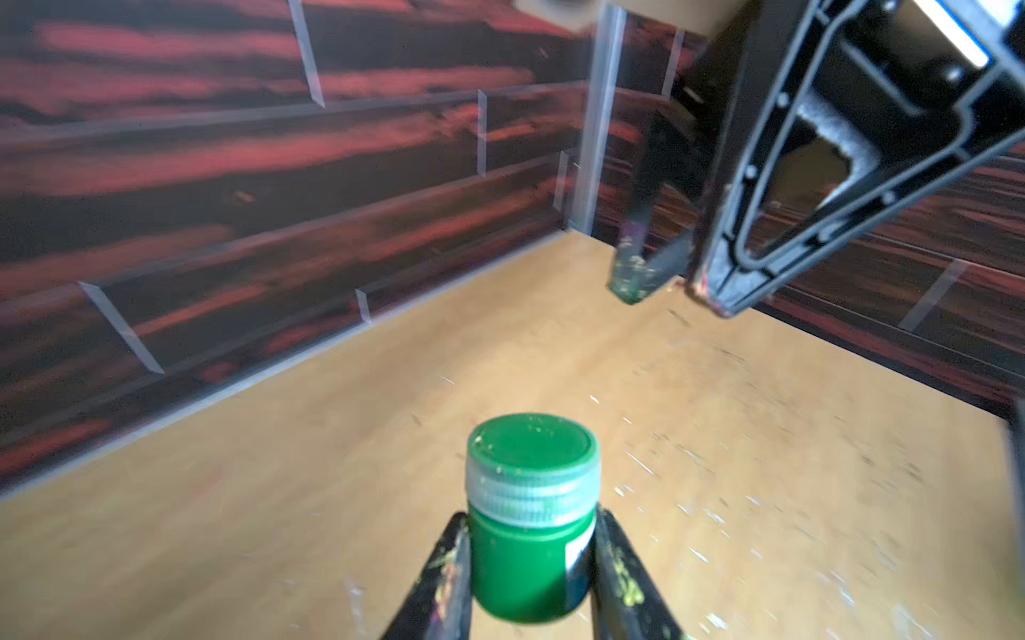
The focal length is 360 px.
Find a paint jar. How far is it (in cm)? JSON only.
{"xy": [531, 454], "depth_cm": 7.7}
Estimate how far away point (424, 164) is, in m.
0.486
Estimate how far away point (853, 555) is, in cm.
32.3
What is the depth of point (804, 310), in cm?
59.7
